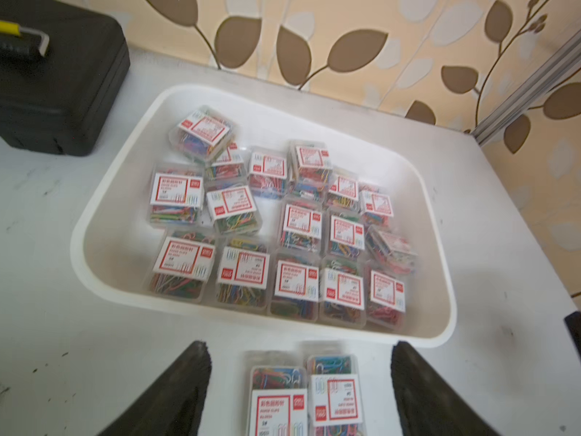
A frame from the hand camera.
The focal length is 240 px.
(1) Could you estimate how much farther the surface at (x=514, y=24) is from the camera than the surface at (x=350, y=168)?
Solution: Depth difference is 6.6 cm.
(2) Is it the surface at (x=204, y=371) or the surface at (x=277, y=391) that's farther from the camera?
Solution: The surface at (x=277, y=391) is further away.
(3) Estimate the camera's range to the surface at (x=279, y=126).
Solution: 33.2 cm, roughly.
(4) Let me check the distance from the surface at (x=257, y=179) to the surface at (x=514, y=24).
Solution: Straight line: 56.5 cm.
